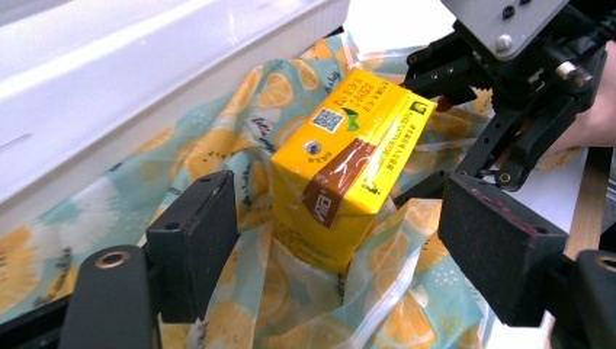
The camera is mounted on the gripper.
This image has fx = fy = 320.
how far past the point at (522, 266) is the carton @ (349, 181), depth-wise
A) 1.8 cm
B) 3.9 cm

B

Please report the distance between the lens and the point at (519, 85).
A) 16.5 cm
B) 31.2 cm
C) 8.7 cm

A

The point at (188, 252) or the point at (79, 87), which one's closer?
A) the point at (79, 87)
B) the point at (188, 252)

B

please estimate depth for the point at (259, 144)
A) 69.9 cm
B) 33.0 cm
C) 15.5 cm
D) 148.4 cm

C

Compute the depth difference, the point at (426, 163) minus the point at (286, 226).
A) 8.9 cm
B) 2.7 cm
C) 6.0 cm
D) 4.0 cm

A

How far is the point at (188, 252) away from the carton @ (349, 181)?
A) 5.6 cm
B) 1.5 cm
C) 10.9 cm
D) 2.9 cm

A

